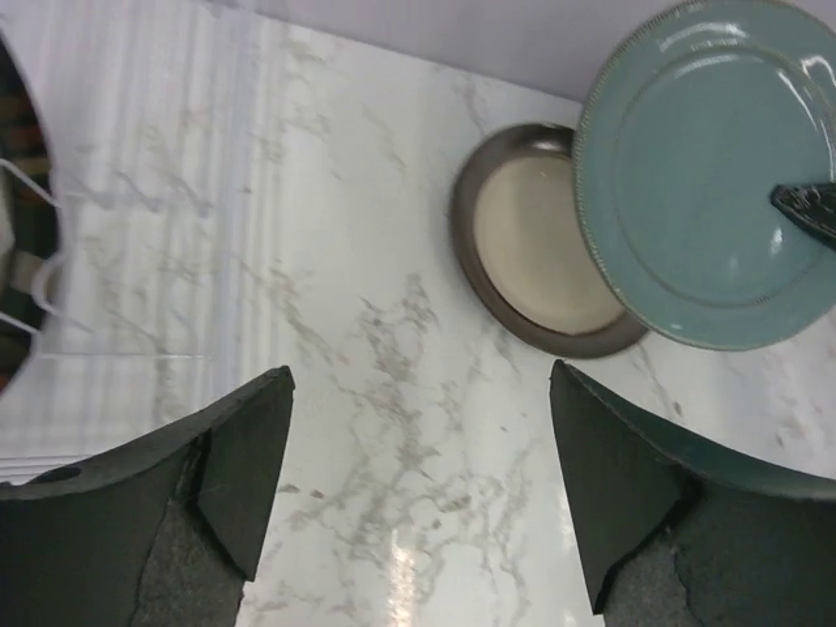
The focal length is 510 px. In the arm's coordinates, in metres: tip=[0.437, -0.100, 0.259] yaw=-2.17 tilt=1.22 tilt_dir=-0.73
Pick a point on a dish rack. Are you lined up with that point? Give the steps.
Dish rack: at (144, 84)
Going straight down, the gripper lands at: (314, 443)
Error right in the image ≈ -0.149 m
Error up in the image ≈ 0.268 m
Image right, in the arm's axes = (cos(yaw), sin(yaw)) = (cos(-2.17), sin(-2.17)) = (-0.564, -0.826)
Image up, in the arm's axes = (-sin(yaw), cos(yaw)) = (0.826, -0.564)
Move = error right × image right + error up × image up = -0.149 × (-0.564, -0.826) + 0.268 × (0.826, -0.564) = (0.305, -0.028) m
New position = tip + move = (0.437, -0.100) + (0.305, -0.028) = (0.742, -0.128) m
Distance to move = √(0.305² + (-0.028)²) = 0.306 m
Lined up (within 0.02 m)? 0.306 ≥ 0.02, so no
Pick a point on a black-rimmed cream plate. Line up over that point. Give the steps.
Black-rimmed cream plate: at (517, 242)
Going straight down, the gripper lands at: (314, 443)
Error right in the image ≈ 0.172 m
Error up in the image ≈ 0.181 m
Image right, in the arm's axes = (cos(yaw), sin(yaw)) = (cos(-2.17), sin(-2.17)) = (-0.564, -0.826)
Image up, in the arm's axes = (-sin(yaw), cos(yaw)) = (0.826, -0.564)
Move = error right × image right + error up × image up = 0.172 × (-0.564, -0.826) + 0.181 × (0.826, -0.564) = (0.052, -0.244) m
New position = tip + move = (0.437, -0.100) + (0.052, -0.244) = (0.489, -0.344) m
Distance to move = √(0.052² + (-0.244)²) = 0.249 m
Lined up already (within 0.02 m)? 0.249 ≥ 0.02, so no
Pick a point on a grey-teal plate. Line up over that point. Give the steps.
Grey-teal plate: at (709, 110)
Going straight down, the gripper lands at: (314, 443)
Error right in the image ≈ 0.224 m
Error up in the image ≈ 0.205 m
Image right, in the arm's axes = (cos(yaw), sin(yaw)) = (cos(-2.17), sin(-2.17)) = (-0.564, -0.826)
Image up, in the arm's axes = (-sin(yaw), cos(yaw)) = (0.826, -0.564)
Move = error right × image right + error up × image up = 0.224 × (-0.564, -0.826) + 0.205 × (0.826, -0.564) = (0.043, -0.301) m
New position = tip + move = (0.437, -0.100) + (0.043, -0.301) = (0.480, -0.401) m
Distance to move = √(0.043² + (-0.301)²) = 0.304 m
Lined up already (within 0.02 m)? 0.304 ≥ 0.02, so no
